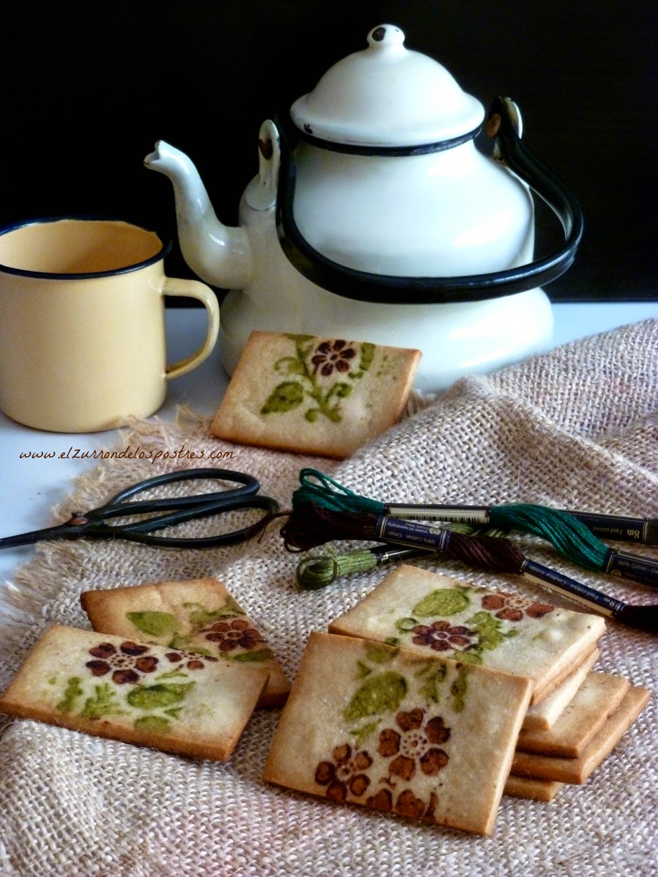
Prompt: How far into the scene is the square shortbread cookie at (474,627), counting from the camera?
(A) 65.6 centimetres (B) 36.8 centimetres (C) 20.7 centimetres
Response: A

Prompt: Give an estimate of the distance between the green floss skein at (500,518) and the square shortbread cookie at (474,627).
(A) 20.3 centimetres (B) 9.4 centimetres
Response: B

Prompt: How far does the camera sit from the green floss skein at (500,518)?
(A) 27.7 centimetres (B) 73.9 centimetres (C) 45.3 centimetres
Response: B

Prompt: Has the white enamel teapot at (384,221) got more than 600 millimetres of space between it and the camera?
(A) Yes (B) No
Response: A

